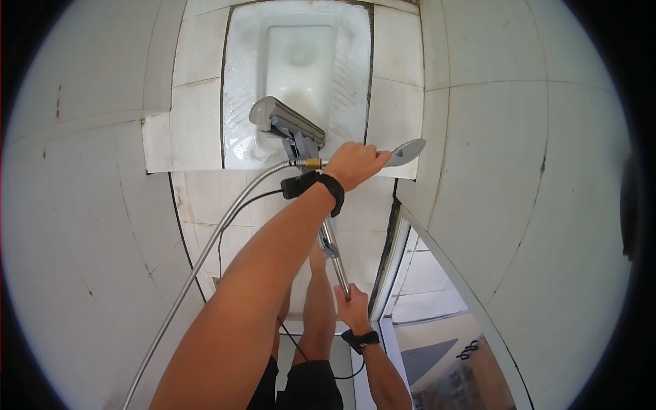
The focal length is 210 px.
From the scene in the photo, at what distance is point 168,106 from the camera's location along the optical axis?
0.491m

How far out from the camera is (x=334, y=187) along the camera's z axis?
12.08 inches

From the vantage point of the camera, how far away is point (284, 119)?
0.363 metres

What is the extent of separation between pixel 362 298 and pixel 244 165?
0.495m

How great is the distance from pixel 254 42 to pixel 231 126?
268mm

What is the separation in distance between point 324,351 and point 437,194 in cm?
50.4

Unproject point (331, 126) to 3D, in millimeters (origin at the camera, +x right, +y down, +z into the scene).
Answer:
(41, -230, 558)

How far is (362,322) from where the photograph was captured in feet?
1.371

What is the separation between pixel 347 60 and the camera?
0.475 m

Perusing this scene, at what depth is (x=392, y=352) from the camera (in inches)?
31.64

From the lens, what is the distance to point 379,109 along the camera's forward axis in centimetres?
53.2

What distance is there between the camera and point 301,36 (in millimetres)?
566

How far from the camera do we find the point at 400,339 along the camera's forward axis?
1.148 m

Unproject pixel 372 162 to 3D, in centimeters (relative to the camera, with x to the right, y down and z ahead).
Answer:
(9.2, -7.6, 33.8)

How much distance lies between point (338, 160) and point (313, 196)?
0.318 ft

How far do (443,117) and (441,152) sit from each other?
0.091m

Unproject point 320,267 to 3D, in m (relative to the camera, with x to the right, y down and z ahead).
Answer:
(0.012, 0.215, 0.748)

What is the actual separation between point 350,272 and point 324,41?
1005 millimetres
